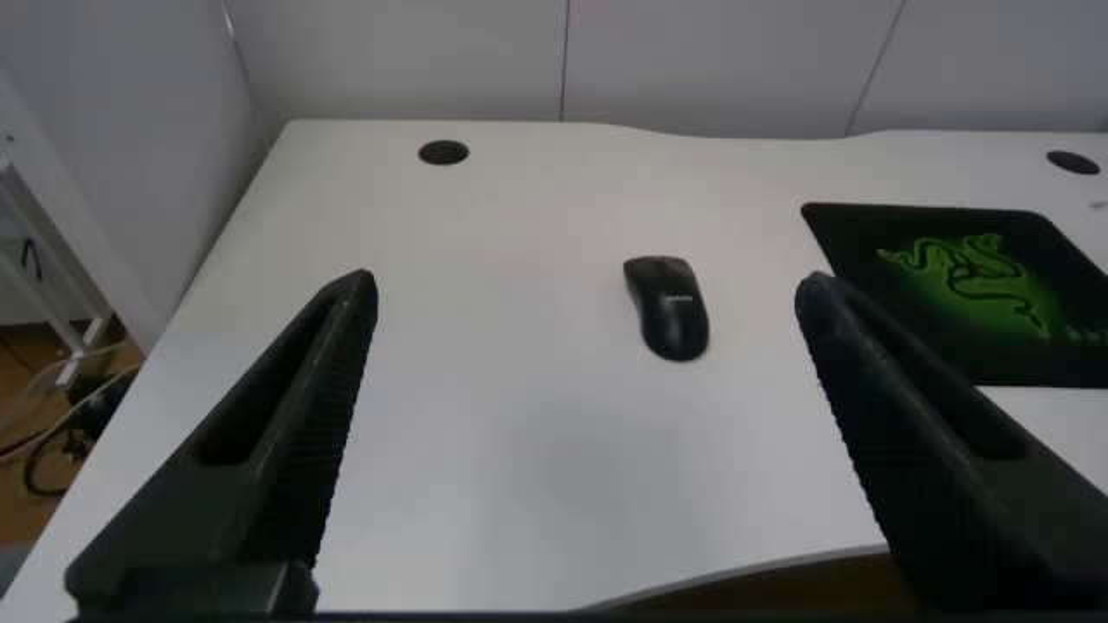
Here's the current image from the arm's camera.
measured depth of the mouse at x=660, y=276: 46.9 cm
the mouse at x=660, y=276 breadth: 5.1 cm
